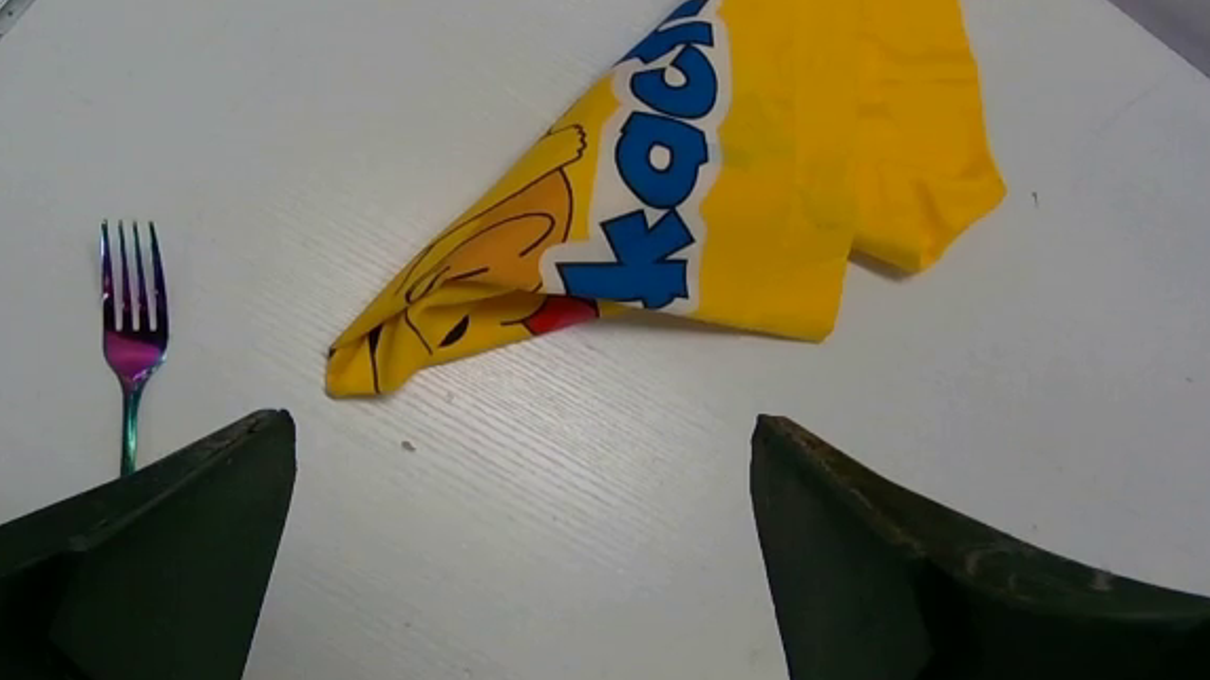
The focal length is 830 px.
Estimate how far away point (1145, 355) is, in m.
0.505
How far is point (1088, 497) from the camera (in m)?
0.476
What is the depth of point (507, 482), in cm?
39.2
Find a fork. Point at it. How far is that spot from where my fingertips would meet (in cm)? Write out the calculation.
Where the fingertips would meet: pixel (518, 433), depth ≈ 14.9 cm
Fork: pixel (134, 332), depth ≈ 36.0 cm
Ahead = object depth − fingertip depth = 36.0 − 14.9 = 21.1 cm
Right of the fingertips ≈ -17.5 cm
Down from the fingertips ≈ -2.0 cm
Straight-line distance = √(ahead² + right² + down²) = √(21.1² + (-17.5)² + (-2.0)²) = 27.5 cm
